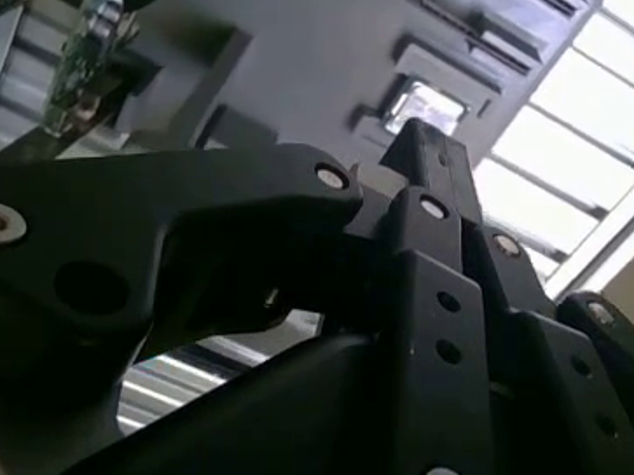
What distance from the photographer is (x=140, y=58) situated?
373mm

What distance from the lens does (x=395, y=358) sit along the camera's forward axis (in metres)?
0.08

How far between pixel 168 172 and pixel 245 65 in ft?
0.94

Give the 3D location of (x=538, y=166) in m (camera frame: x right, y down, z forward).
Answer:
(0.130, -0.041, 0.391)

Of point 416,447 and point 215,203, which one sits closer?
point 416,447

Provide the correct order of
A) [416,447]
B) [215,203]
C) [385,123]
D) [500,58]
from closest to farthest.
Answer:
[416,447]
[215,203]
[500,58]
[385,123]

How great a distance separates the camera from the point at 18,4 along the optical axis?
352mm

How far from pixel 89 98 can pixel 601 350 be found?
0.29 m

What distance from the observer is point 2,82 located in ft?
1.31

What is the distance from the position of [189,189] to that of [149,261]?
0.02 m

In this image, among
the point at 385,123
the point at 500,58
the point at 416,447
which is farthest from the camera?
the point at 385,123

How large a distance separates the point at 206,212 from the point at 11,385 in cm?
3.0

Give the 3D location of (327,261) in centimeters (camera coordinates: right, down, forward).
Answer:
(0.2, 0.4, 11.1)

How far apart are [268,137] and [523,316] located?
297 mm

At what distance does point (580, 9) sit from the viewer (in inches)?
12.83

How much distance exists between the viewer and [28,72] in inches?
15.54

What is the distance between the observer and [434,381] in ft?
0.25

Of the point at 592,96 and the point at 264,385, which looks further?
the point at 592,96

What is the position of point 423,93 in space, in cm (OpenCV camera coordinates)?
(5.5, -7.5, 35.2)

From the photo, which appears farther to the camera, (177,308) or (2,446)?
(177,308)

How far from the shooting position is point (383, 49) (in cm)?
35.3

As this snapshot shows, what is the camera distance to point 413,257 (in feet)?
0.32

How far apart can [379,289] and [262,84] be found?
292 mm
